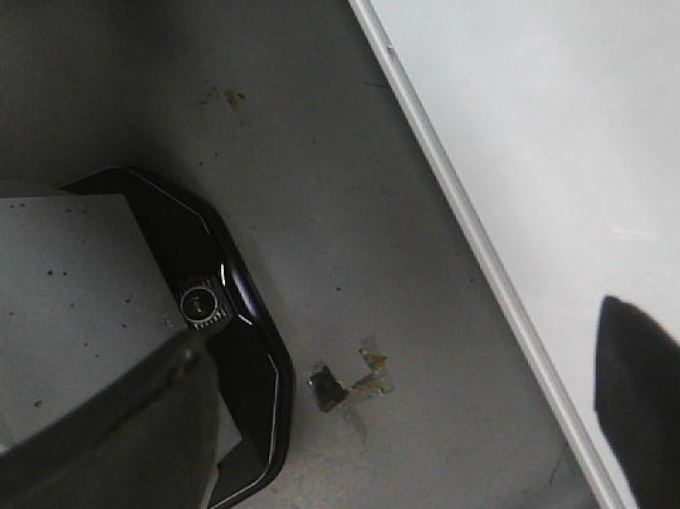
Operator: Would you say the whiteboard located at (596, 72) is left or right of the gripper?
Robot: right
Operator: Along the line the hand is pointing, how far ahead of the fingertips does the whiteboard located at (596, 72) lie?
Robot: The whiteboard located at (596, 72) is 0.236 m ahead.
